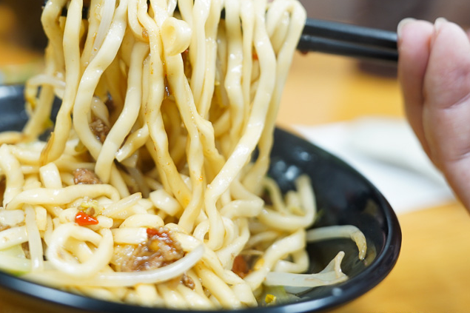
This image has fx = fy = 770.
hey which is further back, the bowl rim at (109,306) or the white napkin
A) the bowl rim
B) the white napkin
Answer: B
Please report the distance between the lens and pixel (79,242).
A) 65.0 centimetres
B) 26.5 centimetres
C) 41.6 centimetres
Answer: B
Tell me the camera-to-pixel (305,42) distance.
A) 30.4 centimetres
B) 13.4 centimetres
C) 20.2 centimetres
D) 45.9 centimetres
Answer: A
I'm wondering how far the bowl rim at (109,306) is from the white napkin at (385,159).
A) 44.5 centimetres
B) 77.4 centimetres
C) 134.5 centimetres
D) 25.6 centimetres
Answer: D
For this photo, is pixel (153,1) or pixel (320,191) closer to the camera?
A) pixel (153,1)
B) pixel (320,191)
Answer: A
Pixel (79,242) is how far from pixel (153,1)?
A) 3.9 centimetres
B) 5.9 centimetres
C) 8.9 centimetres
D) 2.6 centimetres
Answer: C
